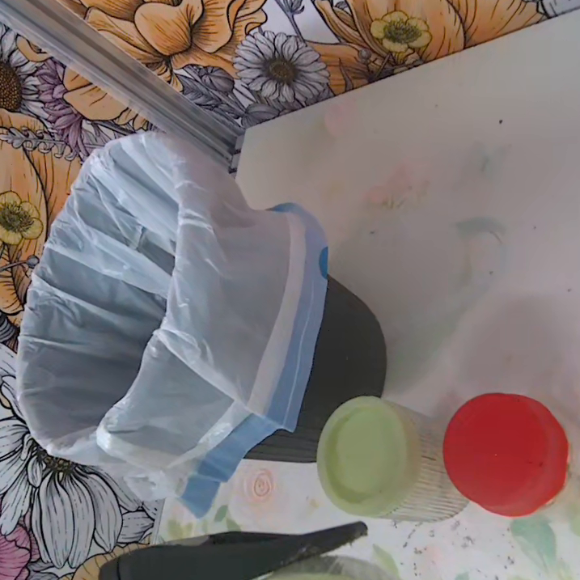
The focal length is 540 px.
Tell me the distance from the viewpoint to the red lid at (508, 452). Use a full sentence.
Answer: The distance from the camera to the red lid at (508, 452) comes out to 0.324 m.
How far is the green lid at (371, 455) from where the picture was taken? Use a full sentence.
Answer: The camera is separated from the green lid at (371, 455) by 0.384 m.
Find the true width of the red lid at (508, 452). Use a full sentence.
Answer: A gripper closing on the red lid at (508, 452) needs an opening of about 0.073 m.
